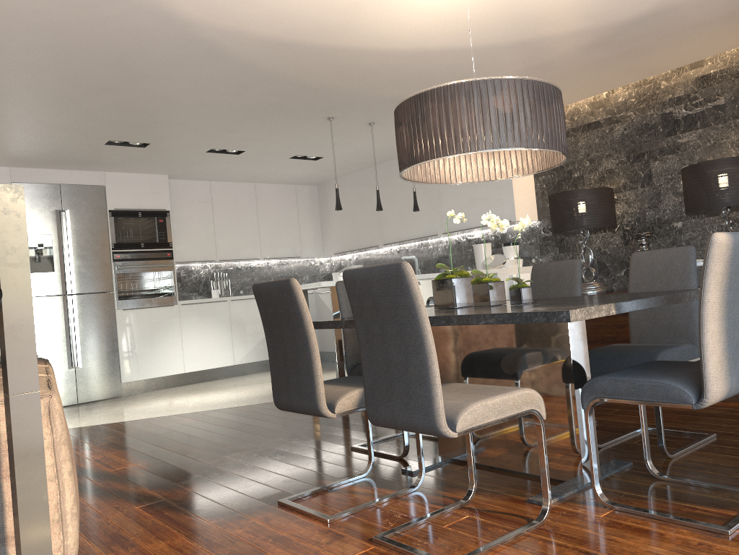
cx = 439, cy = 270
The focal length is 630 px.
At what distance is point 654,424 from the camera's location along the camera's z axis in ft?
11.6

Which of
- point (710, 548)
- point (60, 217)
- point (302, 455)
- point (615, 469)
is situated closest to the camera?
point (710, 548)

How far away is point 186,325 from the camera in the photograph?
7525 mm

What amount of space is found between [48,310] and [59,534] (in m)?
5.34

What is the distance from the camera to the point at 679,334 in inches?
127

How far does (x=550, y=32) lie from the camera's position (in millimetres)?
4251

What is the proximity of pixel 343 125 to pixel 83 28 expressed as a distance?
2.75 m

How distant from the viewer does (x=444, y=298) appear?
124 inches

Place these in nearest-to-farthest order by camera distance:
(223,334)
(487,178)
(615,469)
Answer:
(615,469) → (487,178) → (223,334)

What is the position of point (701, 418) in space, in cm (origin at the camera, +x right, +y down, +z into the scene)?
(148, 83, 358)

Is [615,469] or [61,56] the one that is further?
[61,56]

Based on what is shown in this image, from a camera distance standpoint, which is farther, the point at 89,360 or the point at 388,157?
the point at 388,157

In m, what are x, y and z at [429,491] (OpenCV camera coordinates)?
(-0.04, 0.95, 2.75)

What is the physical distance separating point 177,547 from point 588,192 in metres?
4.31

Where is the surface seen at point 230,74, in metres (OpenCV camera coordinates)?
(-1.47, -1.38, 4.46)

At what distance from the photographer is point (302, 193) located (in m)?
9.01

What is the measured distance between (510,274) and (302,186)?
3.99 meters

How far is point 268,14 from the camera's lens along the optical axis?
359 cm

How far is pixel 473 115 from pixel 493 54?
216cm

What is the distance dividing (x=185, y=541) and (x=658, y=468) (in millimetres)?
1956

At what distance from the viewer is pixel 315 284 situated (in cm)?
497

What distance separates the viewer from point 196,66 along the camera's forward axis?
14.0 ft

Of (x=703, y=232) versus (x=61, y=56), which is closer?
(x=61, y=56)
